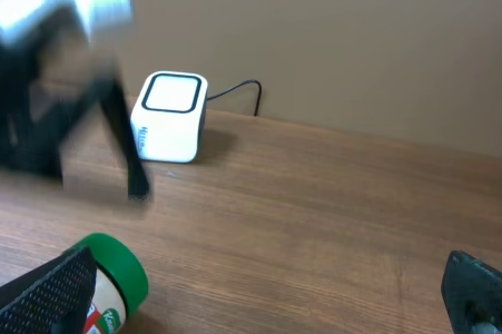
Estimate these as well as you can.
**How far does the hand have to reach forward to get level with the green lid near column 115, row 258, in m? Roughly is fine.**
0.12 m

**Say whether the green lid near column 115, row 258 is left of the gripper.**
Yep

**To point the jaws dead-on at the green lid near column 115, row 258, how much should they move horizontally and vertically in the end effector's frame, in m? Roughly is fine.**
0.11 m left and 0.11 m down

